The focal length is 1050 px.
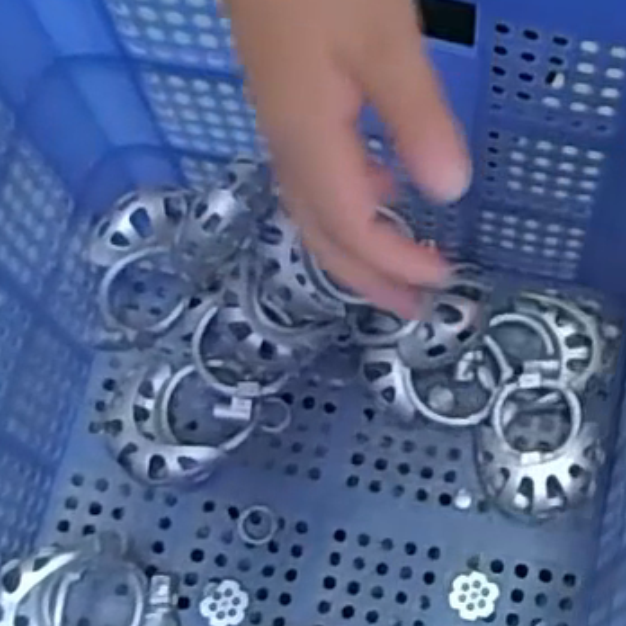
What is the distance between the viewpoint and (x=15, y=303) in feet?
1.830

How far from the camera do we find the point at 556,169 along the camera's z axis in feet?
1.719

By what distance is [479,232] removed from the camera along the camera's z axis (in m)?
0.603

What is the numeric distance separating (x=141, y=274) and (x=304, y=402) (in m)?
0.131

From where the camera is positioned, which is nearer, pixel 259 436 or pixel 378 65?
pixel 378 65

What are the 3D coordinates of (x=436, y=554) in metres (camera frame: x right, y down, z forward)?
(0.072, 0.140, 0.595)

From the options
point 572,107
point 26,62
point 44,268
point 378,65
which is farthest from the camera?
point 44,268

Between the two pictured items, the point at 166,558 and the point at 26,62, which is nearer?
the point at 26,62

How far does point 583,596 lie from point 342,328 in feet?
0.673

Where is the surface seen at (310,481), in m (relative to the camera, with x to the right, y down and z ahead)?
(-0.001, 0.101, 0.625)

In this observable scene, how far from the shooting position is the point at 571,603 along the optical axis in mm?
568

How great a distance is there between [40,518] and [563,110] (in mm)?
372

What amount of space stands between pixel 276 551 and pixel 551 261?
235mm

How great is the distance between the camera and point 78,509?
2.059 ft

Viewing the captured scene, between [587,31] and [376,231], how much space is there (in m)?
0.148

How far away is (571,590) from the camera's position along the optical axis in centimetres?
57.0

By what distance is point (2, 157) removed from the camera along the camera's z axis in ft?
1.701

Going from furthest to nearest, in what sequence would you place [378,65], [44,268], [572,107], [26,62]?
[44,268], [26,62], [572,107], [378,65]

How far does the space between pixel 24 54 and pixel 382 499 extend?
303 millimetres

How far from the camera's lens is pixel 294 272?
61.0cm

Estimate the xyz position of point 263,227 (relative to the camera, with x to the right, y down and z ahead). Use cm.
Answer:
(-2.6, -4.7, 59.3)

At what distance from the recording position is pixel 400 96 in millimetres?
329

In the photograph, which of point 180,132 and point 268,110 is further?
point 180,132
